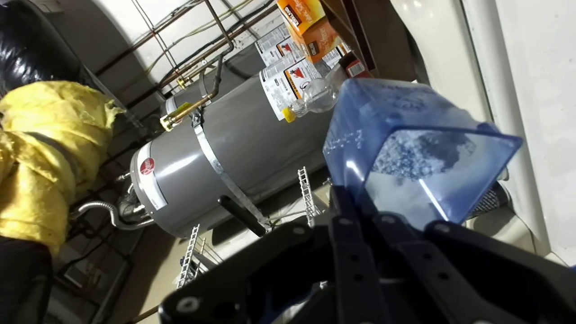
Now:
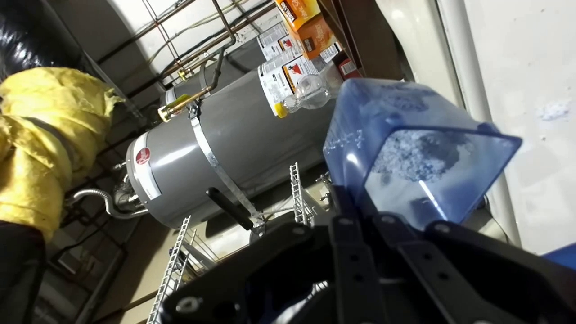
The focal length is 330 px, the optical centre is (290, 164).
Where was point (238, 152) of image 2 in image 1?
[243, 158]
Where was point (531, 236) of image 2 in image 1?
[561, 232]
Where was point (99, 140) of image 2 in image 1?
[101, 152]
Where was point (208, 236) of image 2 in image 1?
[215, 243]
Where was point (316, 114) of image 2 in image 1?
[322, 117]
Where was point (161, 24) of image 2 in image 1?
[158, 34]
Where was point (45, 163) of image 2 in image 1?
[48, 177]
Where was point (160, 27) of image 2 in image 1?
[157, 36]
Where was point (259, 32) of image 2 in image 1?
[256, 37]
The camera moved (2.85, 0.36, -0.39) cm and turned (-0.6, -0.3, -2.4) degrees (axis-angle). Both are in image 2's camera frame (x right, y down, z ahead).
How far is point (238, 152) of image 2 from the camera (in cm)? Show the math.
In image 1: (243, 158)
Lens distortion: small
Without the rotation = (243, 158) rotated by (0.6, 0.3, 2.4) degrees = (245, 153)
Disparity in x = 245 - 238 = 7 px, too small to triangulate
Depth ≈ 126.2 cm
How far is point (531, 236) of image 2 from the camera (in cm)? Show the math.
In image 1: (561, 232)
Lens distortion: small
Without the rotation = (561, 232) rotated by (0.6, 0.3, 2.4) degrees = (560, 240)
Disparity in x = 560 - 531 = 29 px
Pixels from centre = 560 - 290 = 270 px
Depth = (focal length · move right - pixels from centre · move ahead) / disparity = (330 · 2.85 - 270 · (-0.39)) / 29 = (940.5 - (-105.3)) / 29 = 1045.8 / 29 = 36.1 cm
